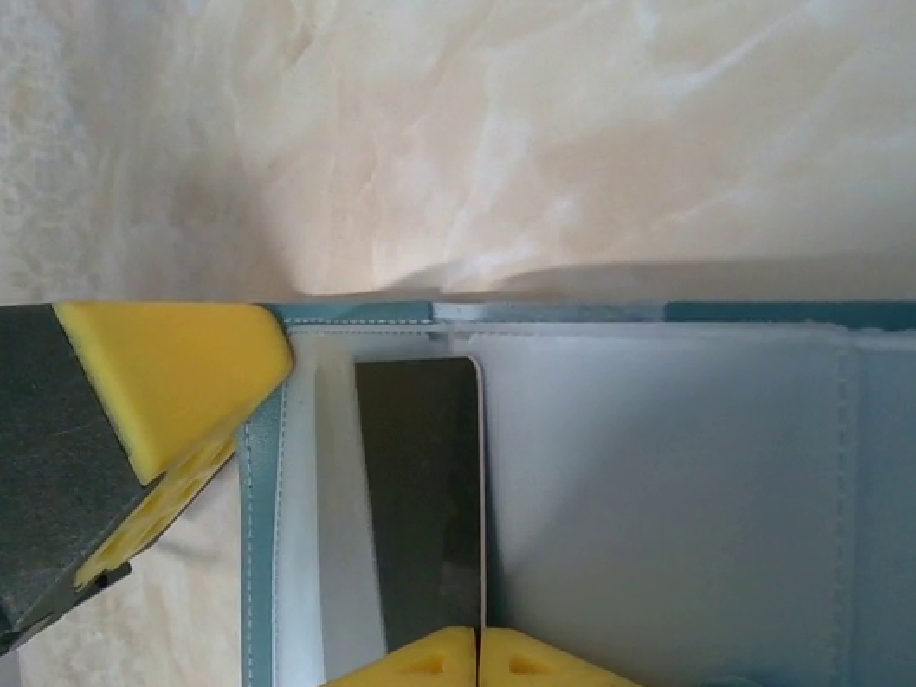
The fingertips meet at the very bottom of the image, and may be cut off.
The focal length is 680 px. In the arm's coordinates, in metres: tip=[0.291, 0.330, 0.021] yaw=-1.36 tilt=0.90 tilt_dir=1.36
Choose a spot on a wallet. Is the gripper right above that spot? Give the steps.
Wallet: pixel (771, 495)
Where the gripper would land: (540, 640)
Offset right in the image: about 0.034 m
Offset up in the image: about 0.029 m
Image right, in the arm's axes = (cos(yaw), sin(yaw)) = (cos(-1.36), sin(-1.36)) = (0.209, -0.978)
Image up, in the arm's axes = (-sin(yaw), cos(yaw)) = (0.978, 0.209)
Move = offset right * image right + offset up * image up = 0.034 * (0.209, -0.978) + 0.029 * (0.978, 0.209) = (0.035, -0.027) m
Target = tip + move = (0.291, 0.330) + (0.035, -0.027) = (0.326, 0.303) m
Distance to move = sqrt(0.035^2 + (-0.027)^2) = 0.044 m
Lined up (within 0.02 m)? 0.044 >= 0.02, so no
